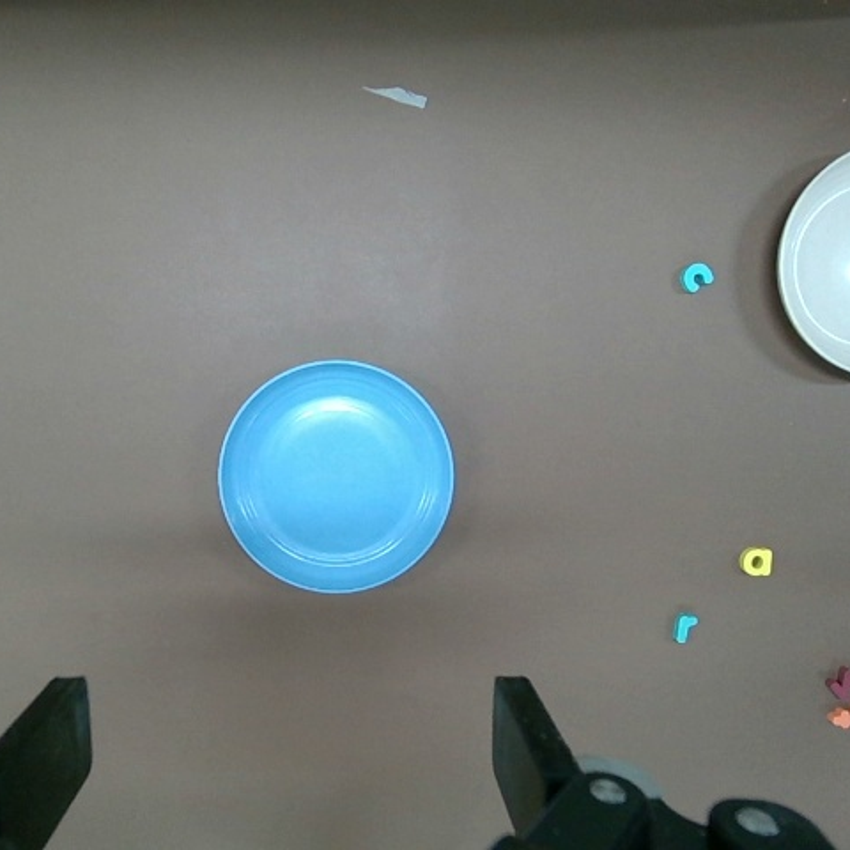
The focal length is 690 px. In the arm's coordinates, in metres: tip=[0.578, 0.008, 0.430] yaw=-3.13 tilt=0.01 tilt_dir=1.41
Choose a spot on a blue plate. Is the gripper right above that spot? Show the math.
Blue plate: pixel (337, 459)
Going straight down, the gripper lands at: (326, 453)
Gap right in the image ≈ 0.009 m
Gap up in the image ≈ -0.005 m
Image right, in the arm's axes = (cos(yaw), sin(yaw)) = (cos(-3.13), sin(-3.13)) = (-1.000, -0.012)
Image up, in the arm's axes = (-sin(yaw), cos(yaw)) = (0.012, -1.000)
Move = gap right × image right + gap up × image up = 0.009 × (-1.000, -0.012) + (-0.005) × (0.012, -1.000) = (-0.009, 0.005) m
Target = tip + move = (0.578, 0.008) + (-0.009, 0.005) = (0.569, 0.013) m
Length of the move = √((-0.009)² + 0.005²) = 0.010 m
Lined up (within 0.02 m)? 0.010 < 0.02, so yes
